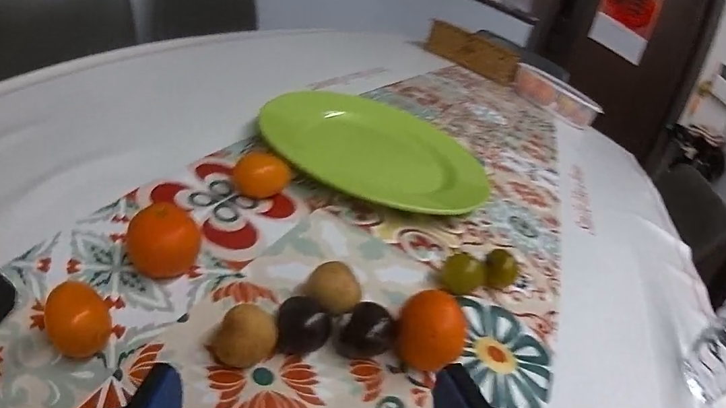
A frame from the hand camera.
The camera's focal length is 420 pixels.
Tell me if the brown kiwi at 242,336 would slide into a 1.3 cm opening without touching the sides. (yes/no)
no
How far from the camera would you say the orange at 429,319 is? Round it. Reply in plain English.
Its depth is about 19 cm.
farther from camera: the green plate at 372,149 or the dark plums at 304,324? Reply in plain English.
That would be the green plate.
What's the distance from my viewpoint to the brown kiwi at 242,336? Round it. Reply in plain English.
Around 17 cm.
